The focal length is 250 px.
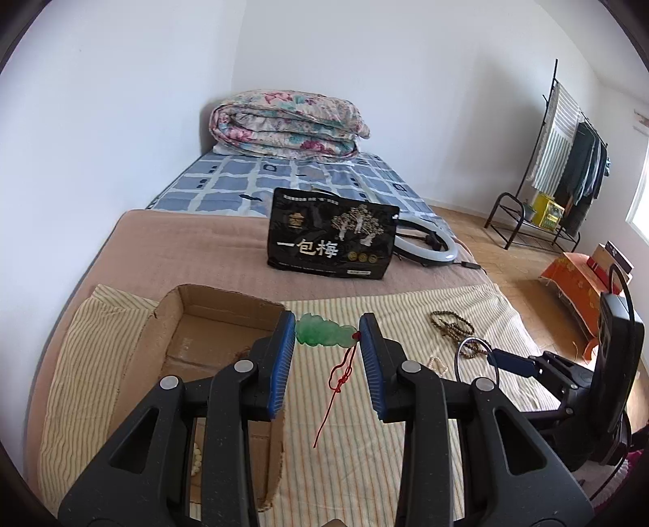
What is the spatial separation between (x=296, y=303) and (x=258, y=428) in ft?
0.700

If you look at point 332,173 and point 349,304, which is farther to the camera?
point 332,173

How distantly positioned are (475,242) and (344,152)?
1124mm

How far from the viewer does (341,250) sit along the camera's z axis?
0.464 metres

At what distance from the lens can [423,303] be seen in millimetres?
461

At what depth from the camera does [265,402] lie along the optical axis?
0.065 m

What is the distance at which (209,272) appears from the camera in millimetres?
422

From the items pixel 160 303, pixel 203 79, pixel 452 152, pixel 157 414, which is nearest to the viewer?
pixel 157 414

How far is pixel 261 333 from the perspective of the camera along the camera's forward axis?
342 mm

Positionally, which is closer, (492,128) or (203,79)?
(203,79)

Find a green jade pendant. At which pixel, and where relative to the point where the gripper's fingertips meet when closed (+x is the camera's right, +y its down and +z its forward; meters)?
(325,335), offset (0.000, 0.004, -0.013)

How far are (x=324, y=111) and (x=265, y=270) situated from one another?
0.837 m

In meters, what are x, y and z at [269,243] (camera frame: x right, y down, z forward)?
(-0.100, -0.023, 0.439)

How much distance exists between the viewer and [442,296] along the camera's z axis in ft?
1.615

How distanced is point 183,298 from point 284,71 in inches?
58.06

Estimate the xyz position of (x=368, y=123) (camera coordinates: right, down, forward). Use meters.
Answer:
(0.284, -0.873, 1.472)

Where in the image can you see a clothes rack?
[568, 161]

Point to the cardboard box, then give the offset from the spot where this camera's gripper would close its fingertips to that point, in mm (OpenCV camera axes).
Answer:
[170, 316], offset (-214, 50, 161)

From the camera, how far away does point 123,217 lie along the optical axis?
18.02 inches

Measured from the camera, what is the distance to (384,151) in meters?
1.605
